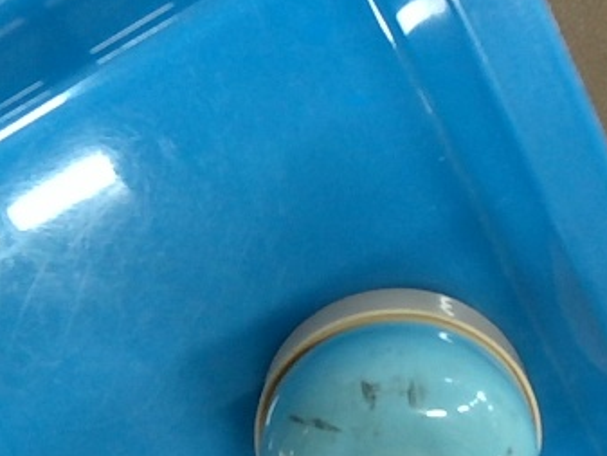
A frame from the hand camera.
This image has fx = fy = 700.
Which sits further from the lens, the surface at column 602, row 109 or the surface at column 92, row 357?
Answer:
surface at column 92, row 357
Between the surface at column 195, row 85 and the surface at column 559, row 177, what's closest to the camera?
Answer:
surface at column 559, row 177
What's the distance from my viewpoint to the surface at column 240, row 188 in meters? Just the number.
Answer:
0.156
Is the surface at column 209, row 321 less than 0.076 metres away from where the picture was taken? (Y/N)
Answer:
N
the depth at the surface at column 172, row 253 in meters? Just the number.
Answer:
0.162
